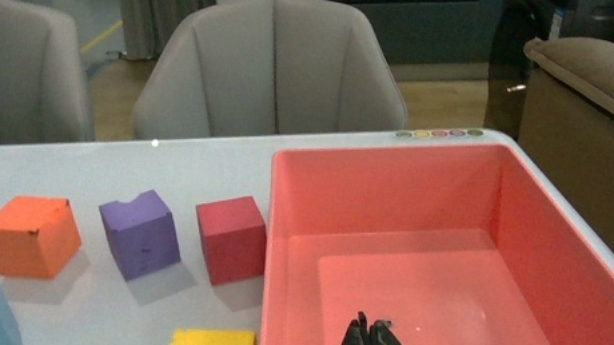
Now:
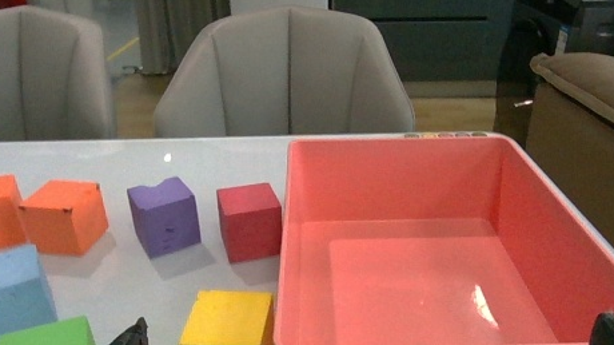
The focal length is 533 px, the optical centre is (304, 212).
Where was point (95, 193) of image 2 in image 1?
[64, 210]
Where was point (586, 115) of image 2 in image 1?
[582, 103]
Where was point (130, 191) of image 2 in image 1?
[102, 209]
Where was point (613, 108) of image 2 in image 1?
[610, 97]
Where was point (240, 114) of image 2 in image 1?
[224, 111]
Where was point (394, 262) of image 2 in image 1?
[388, 282]
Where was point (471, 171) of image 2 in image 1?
[469, 180]
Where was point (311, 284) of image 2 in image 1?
[299, 308]
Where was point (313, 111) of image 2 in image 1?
[300, 106]
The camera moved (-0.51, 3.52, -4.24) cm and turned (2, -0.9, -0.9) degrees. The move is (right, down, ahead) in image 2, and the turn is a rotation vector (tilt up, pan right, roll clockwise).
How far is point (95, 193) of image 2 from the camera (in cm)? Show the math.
Match in image 1: (64, 210)
Lens distortion: small
Without the rotation = (64, 210) rotated by (-2, 0.9, 0.9) degrees = (74, 225)
Shift in y = 225 - 193 = 32 px
Pixels from centre = 225 - 212 = 13 px
Depth = (focal length · move down - pixels from centre · move ahead) / shift = (533 · 3.52 - 13 · (-4.24)) / 32 = (1876.16 - (-55.12)) / 32 = 1931.28 / 32 = 60.4 cm
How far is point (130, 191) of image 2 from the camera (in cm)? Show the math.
Match in image 1: (102, 209)
Lens distortion: small
Without the rotation = (102, 209) rotated by (-2, 0.9, 0.9) degrees = (111, 224)
Shift in y = 224 - 191 = 33 px
Pixels from centre = 224 - 212 = 12 px
Depth = (focal length · move down - pixels from centre · move ahead) / shift = (533 · 3.52 - 12 · (-4.24)) / 33 = (1876.16 - (-50.88)) / 33 = 1927.04 / 33 = 58.4 cm
